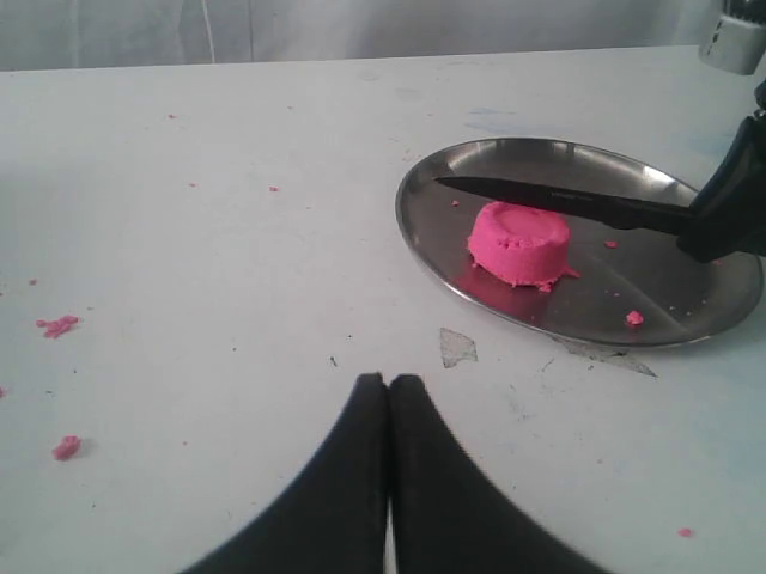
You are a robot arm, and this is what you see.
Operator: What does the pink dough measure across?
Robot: 66 mm
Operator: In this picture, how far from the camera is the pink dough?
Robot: 378 mm
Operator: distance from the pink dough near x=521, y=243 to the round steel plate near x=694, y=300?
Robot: 119 mm
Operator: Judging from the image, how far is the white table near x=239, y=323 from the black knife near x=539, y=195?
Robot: 203 mm
